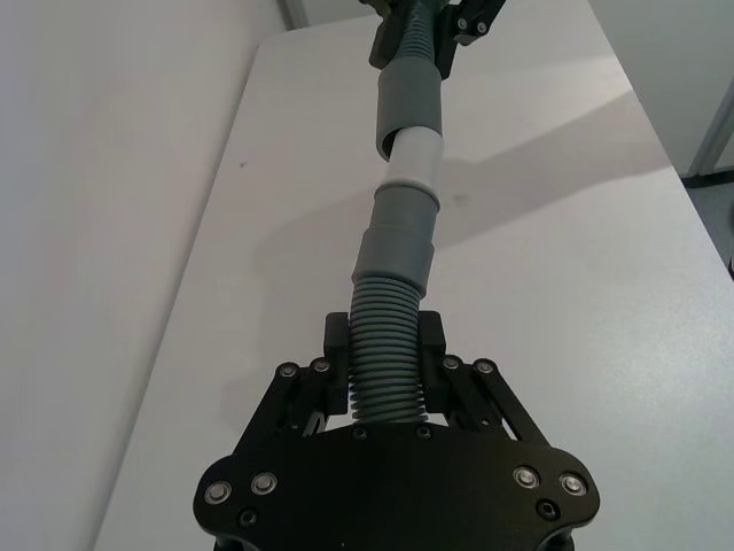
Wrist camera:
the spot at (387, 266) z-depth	16.4 cm
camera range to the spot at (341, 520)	9.3 cm
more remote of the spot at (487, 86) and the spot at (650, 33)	The spot at (650, 33)
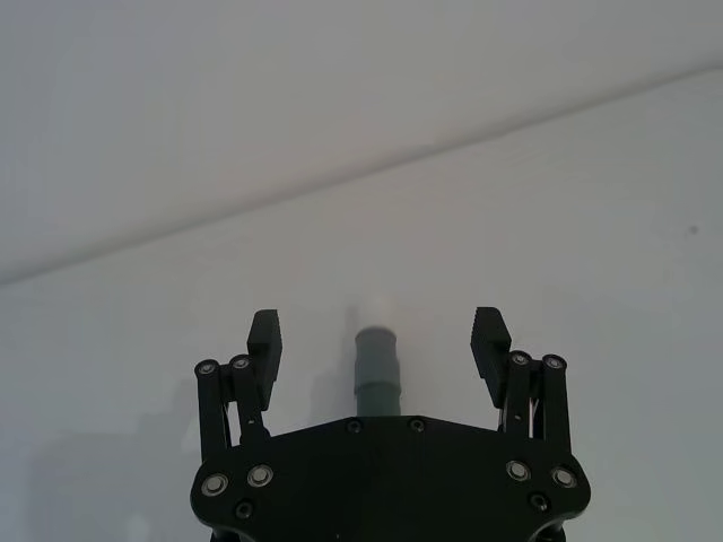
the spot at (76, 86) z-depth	27.9 cm
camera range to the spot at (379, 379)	24.6 cm
